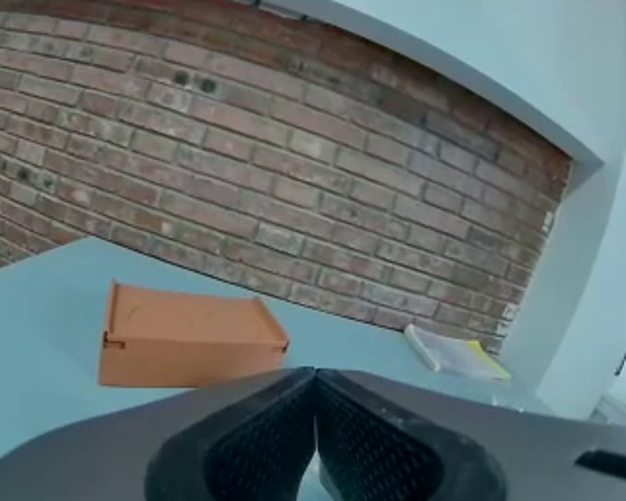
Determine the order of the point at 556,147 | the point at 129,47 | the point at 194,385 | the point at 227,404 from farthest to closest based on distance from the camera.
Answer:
the point at 556,147 > the point at 129,47 > the point at 194,385 > the point at 227,404

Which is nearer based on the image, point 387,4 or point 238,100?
point 387,4

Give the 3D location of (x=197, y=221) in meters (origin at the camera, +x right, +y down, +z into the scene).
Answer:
(-0.270, -0.067, 0.659)

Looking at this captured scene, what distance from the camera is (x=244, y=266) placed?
693mm

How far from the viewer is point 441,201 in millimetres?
712

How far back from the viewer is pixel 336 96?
0.627 metres

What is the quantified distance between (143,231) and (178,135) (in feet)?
0.804

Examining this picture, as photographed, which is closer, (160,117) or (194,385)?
(194,385)

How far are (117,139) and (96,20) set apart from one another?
33.6cm

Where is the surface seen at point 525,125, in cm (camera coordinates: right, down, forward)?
(60.5, -34.4, 68.9)

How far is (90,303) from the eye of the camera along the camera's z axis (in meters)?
0.406

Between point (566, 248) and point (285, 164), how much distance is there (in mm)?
819

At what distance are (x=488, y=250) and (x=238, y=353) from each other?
71.8 cm

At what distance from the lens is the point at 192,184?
63.8 cm

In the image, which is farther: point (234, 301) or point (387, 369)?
point (387, 369)

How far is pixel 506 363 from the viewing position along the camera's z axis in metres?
0.797

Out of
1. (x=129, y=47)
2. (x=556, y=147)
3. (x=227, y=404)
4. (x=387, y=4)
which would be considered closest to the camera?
(x=227, y=404)

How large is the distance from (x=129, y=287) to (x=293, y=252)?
39.1cm

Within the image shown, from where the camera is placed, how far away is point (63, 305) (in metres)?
0.368

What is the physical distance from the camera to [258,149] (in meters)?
0.636

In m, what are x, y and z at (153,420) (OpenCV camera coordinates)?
(-0.044, 0.048, 0.071)

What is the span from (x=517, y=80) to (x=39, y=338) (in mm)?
981

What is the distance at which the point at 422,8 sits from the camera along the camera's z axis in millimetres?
472
